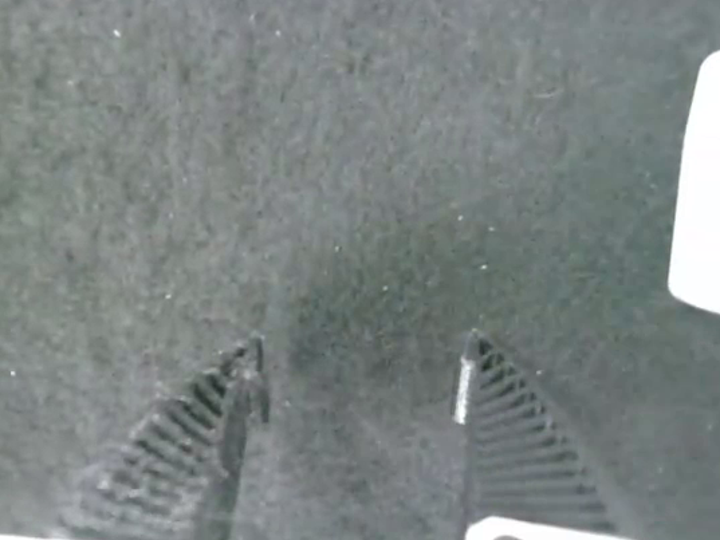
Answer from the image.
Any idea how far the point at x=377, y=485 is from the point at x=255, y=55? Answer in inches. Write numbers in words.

Four inches

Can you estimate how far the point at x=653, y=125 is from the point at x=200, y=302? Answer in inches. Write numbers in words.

Four inches

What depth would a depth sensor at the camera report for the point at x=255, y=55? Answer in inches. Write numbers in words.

Five inches

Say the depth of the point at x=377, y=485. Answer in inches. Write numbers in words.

Five inches

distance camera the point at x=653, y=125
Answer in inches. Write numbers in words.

Five inches

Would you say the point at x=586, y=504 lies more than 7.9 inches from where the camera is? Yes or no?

No

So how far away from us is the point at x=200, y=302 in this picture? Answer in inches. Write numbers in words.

Five inches

